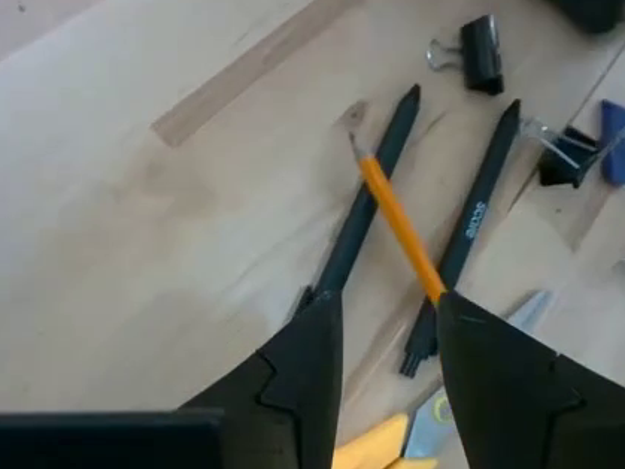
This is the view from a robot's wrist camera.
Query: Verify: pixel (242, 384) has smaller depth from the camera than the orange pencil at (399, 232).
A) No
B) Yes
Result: B
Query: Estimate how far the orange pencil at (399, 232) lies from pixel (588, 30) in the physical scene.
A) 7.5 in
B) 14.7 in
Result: A
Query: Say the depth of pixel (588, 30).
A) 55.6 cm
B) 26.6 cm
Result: B
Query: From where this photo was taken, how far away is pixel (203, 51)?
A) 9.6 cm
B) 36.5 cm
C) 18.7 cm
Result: C
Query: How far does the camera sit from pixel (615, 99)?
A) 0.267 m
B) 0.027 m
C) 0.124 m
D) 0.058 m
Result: A
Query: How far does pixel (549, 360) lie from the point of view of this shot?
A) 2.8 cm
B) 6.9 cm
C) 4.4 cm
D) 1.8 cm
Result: B
